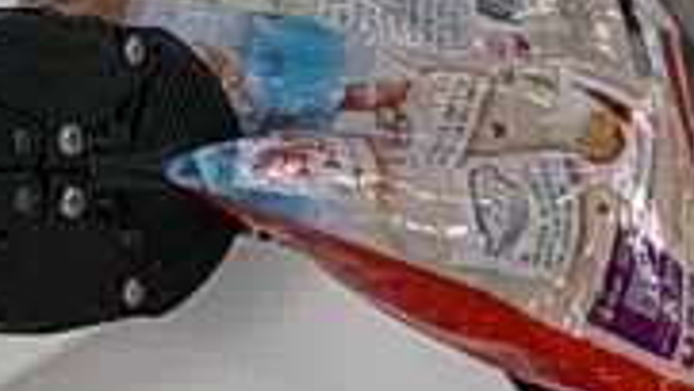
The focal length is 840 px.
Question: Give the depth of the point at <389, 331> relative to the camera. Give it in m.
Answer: 0.546 m

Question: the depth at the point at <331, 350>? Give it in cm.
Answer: 50.4 cm

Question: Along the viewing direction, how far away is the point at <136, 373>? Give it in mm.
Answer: 411 mm

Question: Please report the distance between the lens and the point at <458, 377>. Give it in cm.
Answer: 57.4 cm

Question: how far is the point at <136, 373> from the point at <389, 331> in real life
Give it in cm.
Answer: 18.3 cm

